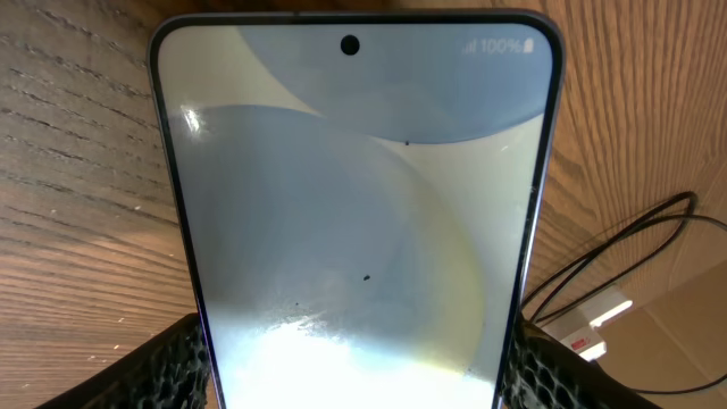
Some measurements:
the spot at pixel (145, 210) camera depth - 4.4 inches
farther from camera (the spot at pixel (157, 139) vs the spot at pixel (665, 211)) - the spot at pixel (665, 211)
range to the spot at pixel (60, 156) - 3.5 inches
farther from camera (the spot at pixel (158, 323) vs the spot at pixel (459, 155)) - the spot at pixel (158, 323)
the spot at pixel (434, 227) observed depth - 3.1 inches
